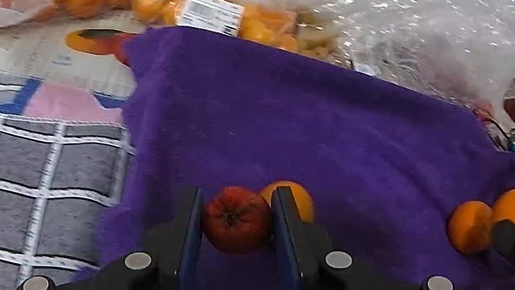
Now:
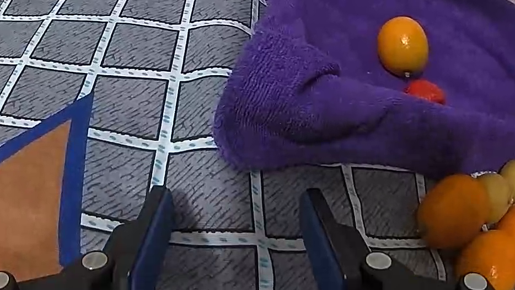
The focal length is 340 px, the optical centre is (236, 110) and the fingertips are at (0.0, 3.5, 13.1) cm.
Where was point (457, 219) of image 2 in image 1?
out of view
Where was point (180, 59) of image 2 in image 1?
[34, 238]
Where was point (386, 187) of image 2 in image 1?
out of view
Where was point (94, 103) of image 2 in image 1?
out of view
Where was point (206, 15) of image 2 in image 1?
[65, 182]
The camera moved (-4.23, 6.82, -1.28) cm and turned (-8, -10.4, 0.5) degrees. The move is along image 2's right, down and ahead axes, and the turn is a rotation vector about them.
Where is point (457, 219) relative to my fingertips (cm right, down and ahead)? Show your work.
Same point in image 1: out of view, so can't triangulate
Depth by eye ≈ 11.2 cm
Right of the camera ≈ 9.0 cm
Down from the camera ≈ 4.4 cm
From the fingertips = (right, down, depth) - fingertips = (9.0, 4.4, 11.2) - (0.0, 3.5, 13.1) = (9.0, 0.9, -1.9) cm
Would the fingertips close on that exact spot? no
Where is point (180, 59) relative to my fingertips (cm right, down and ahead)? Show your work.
Same point in image 1: (34, 238)
Lens distortion: too large to triangulate
Depth by eye ≈ 16.9 cm
Right of the camera = (x - centre x) · depth / focal length = (180 - 236) · 16.9 / 340 = -2.8 cm
Down from the camera = (y - centre y) · depth / focal length = (59 - 110) · 16.9 / 340 = -2.5 cm
From the fingertips = (right, down, depth) - fingertips = (-2.8, -2.5, 16.9) - (0.0, 3.5, 13.1) = (-2.8, -6.0, 3.8) cm
Would the fingertips close on that exact spot? no
